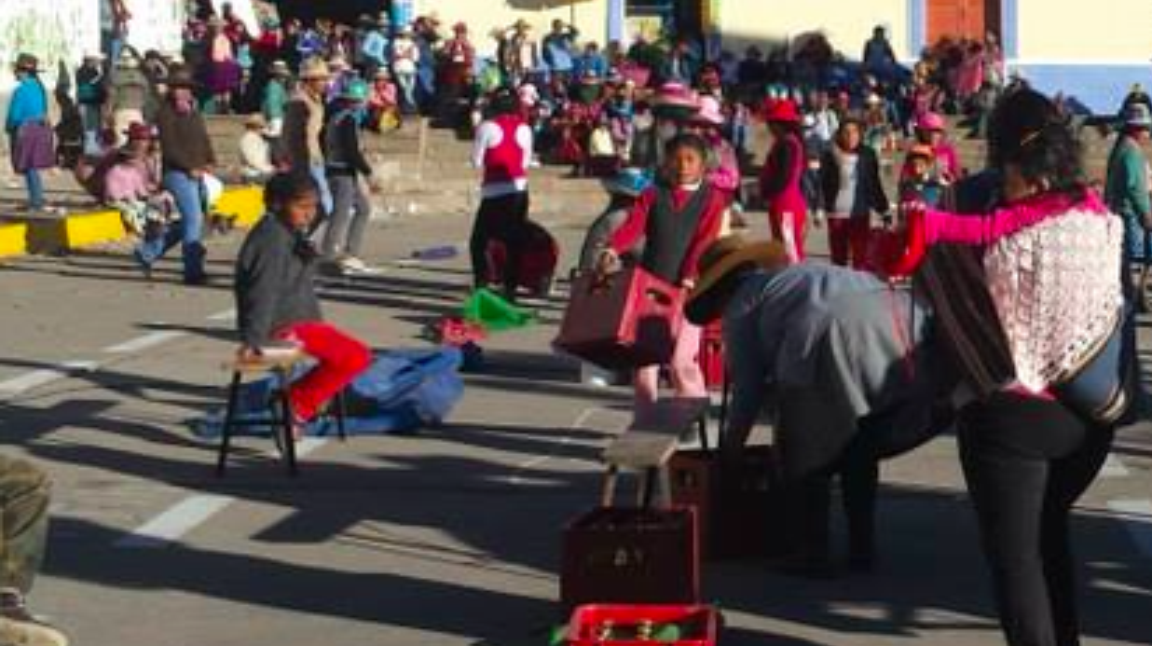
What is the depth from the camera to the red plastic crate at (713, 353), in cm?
980.5
